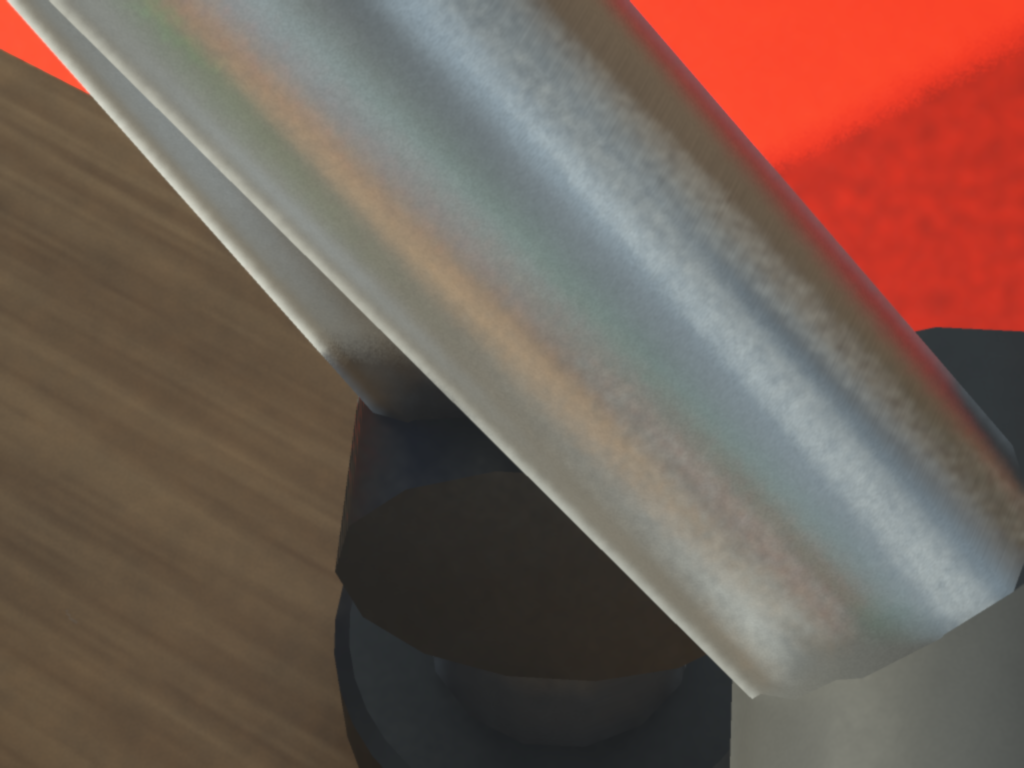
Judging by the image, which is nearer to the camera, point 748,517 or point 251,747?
point 748,517

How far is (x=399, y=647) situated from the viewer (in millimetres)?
587

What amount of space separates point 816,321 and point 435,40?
8.2 centimetres

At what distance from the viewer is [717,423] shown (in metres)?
0.378

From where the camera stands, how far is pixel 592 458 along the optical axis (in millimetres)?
384

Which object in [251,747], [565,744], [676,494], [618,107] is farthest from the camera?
[251,747]

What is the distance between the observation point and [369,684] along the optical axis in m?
0.582

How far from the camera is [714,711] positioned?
0.577 meters

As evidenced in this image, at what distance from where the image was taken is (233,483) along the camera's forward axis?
2.147ft

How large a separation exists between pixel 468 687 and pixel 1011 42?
124.2 centimetres

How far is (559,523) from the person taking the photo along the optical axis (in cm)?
45.7

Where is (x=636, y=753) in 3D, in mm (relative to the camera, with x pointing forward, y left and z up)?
(571, -30, -88)

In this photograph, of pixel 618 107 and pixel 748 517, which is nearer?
pixel 618 107

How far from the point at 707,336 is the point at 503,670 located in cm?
15.7

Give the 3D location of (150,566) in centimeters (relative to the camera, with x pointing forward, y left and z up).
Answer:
(64.0, 9.6, -4.9)

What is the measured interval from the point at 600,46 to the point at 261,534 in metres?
0.310

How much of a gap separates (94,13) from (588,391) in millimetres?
94

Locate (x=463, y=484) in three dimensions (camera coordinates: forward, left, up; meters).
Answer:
(0.447, 0.009, -0.019)

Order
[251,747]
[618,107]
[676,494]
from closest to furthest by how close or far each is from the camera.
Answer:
[618,107]
[676,494]
[251,747]

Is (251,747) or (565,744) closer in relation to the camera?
(565,744)

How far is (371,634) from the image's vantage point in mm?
589

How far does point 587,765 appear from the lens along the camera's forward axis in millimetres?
569

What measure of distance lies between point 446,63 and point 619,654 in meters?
0.188
